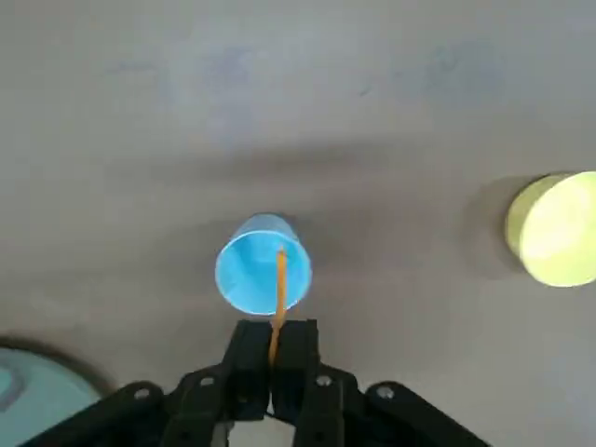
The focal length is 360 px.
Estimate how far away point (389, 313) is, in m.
0.41
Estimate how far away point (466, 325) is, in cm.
42.6
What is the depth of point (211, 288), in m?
0.39
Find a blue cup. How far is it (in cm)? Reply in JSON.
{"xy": [247, 261], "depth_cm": 36.8}
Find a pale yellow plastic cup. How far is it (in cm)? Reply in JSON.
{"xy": [551, 216], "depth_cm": 38.3}
